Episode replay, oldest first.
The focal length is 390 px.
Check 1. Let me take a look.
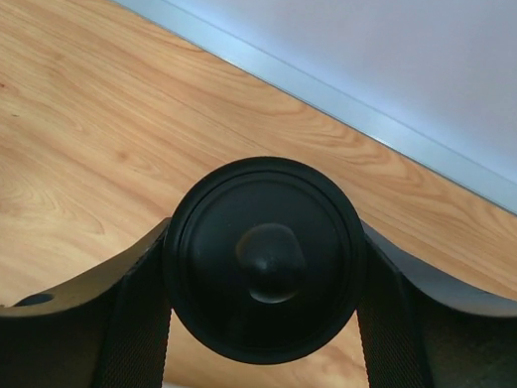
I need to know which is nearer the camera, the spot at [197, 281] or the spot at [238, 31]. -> The spot at [197, 281]
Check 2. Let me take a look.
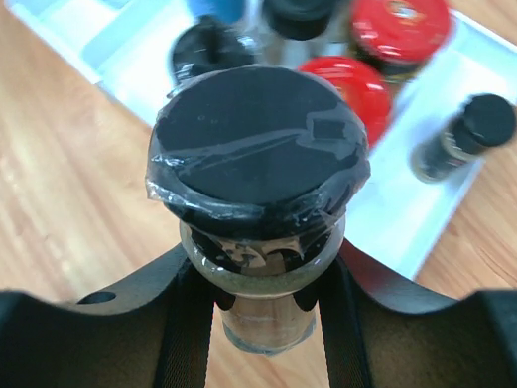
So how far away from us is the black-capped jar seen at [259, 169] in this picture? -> About 6.7 cm
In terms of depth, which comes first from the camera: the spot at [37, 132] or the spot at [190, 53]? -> The spot at [190, 53]
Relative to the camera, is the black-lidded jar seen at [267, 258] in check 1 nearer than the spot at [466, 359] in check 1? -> No
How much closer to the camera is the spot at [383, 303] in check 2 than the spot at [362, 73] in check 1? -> 18.4 cm
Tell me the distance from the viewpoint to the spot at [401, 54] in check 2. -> About 23.2 cm
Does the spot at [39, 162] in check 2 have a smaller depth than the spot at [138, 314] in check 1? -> No
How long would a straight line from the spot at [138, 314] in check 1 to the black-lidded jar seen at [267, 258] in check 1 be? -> About 3.5 cm
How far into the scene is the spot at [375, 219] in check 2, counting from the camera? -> About 34.6 cm
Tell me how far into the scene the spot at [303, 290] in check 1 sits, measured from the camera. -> About 10.9 cm
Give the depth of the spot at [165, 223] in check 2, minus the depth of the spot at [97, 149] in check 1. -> 7.4 cm
